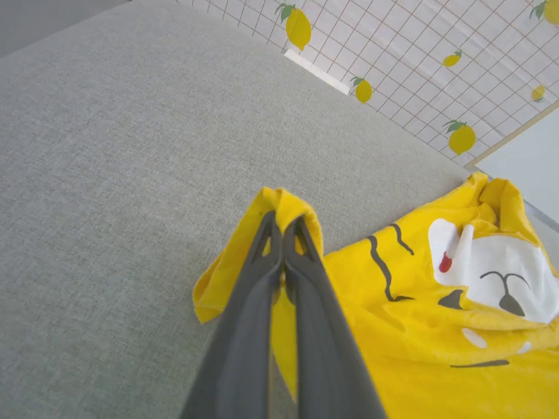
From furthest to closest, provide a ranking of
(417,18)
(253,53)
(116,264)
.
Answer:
(417,18) → (253,53) → (116,264)

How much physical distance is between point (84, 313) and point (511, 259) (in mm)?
330

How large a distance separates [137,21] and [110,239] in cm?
25.5

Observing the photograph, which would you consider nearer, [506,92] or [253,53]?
[253,53]

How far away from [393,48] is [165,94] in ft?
2.362

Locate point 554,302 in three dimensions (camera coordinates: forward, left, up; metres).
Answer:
(0.246, -0.240, -0.082)

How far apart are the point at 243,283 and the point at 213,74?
25.7 cm

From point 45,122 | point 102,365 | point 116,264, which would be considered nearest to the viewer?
point 102,365

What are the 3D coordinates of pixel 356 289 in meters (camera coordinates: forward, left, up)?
(0.196, -0.052, -0.054)

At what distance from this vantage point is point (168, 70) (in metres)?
0.254

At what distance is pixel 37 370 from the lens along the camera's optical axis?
0.415ft

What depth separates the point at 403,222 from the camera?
24.5 centimetres

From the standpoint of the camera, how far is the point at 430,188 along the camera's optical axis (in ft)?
1.048

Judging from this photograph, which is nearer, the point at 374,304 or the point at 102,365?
the point at 102,365

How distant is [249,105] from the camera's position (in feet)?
0.874

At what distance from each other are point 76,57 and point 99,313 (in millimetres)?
217

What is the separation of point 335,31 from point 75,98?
0.739 m

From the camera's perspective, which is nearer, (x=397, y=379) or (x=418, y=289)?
(x=397, y=379)

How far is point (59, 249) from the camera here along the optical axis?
15.2cm

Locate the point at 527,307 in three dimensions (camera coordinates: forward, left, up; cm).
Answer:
(23.8, -20.7, -8.2)

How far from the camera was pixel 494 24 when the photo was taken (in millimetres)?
637

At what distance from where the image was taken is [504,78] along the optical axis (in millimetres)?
710

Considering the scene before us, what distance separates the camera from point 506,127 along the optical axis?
79.7 cm
